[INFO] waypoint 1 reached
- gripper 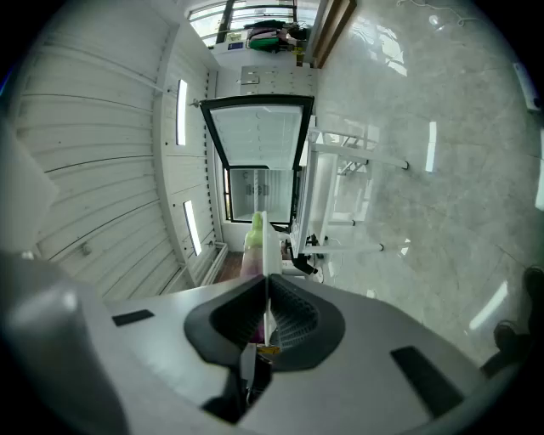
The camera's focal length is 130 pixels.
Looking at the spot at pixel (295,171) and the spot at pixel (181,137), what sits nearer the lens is the spot at pixel (295,171).
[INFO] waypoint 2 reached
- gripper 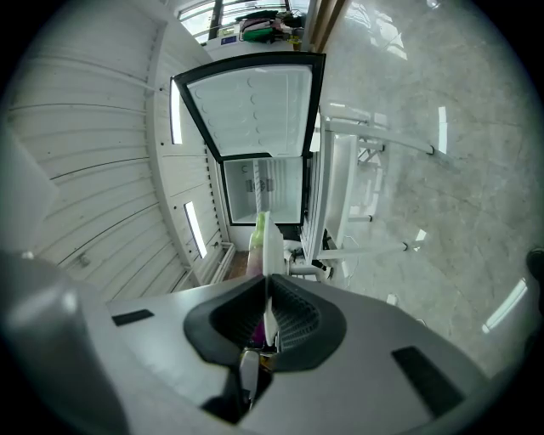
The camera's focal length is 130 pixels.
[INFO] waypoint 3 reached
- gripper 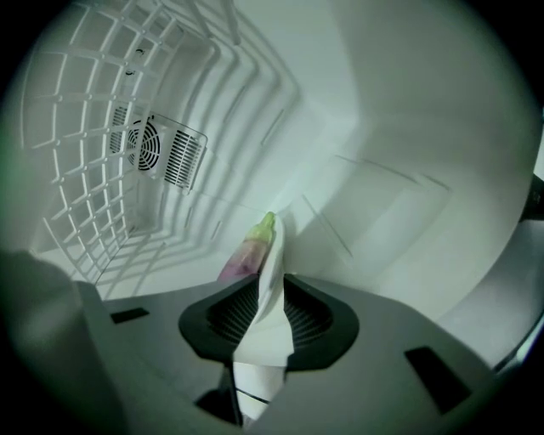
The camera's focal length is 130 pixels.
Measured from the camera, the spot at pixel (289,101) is 137 millimeters away.
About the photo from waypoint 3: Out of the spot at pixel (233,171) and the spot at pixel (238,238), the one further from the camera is the spot at pixel (238,238).
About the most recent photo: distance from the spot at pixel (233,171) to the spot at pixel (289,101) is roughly 130 millimeters
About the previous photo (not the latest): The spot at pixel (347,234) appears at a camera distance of 1662 millimeters.
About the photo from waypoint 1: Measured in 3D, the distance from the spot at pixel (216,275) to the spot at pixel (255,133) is 4035 millimeters.
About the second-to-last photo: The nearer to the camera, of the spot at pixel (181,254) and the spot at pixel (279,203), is the spot at pixel (279,203).
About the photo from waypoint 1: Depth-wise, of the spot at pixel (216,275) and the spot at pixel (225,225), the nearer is the spot at pixel (216,275).
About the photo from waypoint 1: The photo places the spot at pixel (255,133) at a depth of 554 millimeters.
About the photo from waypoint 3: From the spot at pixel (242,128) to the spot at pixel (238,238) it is 205 millimeters.
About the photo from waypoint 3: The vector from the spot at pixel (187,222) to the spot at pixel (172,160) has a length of 124 millimeters.
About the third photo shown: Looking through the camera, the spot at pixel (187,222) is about 234 millimeters away.
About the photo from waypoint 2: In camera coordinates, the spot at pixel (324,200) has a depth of 594 millimeters.
